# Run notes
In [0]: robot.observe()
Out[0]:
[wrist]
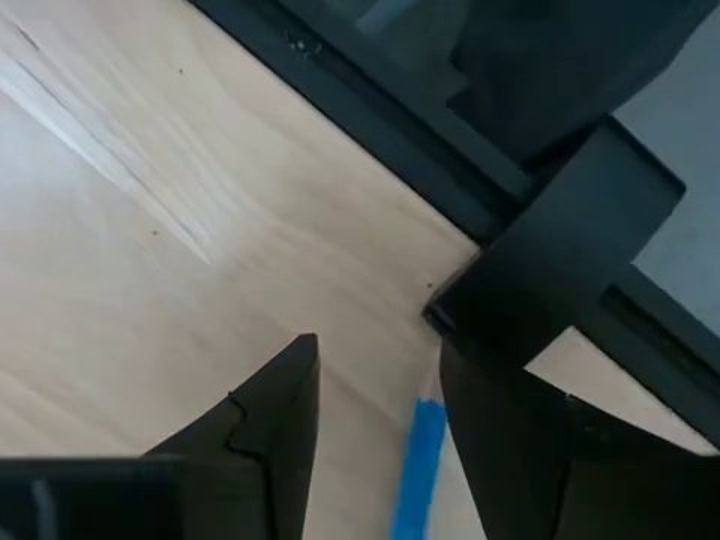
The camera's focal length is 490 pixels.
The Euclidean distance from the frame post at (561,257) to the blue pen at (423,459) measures 61mm.
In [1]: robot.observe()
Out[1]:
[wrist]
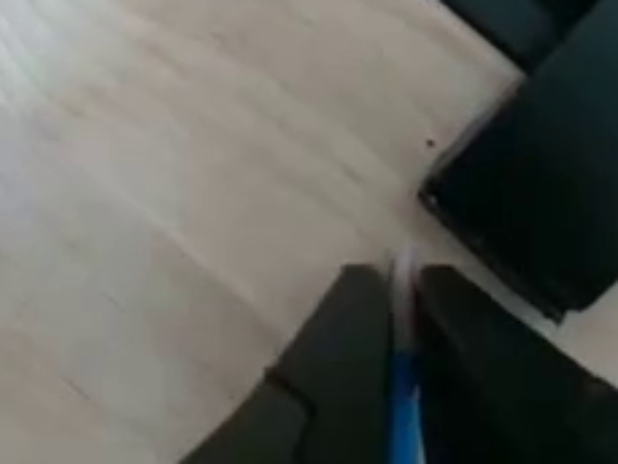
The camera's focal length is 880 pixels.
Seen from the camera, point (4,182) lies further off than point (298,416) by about 43mm.
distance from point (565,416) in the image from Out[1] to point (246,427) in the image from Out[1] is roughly 24mm
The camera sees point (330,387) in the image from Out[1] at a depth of 73mm.
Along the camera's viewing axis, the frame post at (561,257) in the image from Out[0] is 114mm out.
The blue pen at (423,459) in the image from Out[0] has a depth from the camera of 124mm.
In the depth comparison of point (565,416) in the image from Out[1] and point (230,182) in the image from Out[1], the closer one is point (565,416) in the image from Out[1].
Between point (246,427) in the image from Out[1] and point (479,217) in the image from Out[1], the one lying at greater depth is point (479,217) in the image from Out[1].
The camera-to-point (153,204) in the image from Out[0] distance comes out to 122mm.
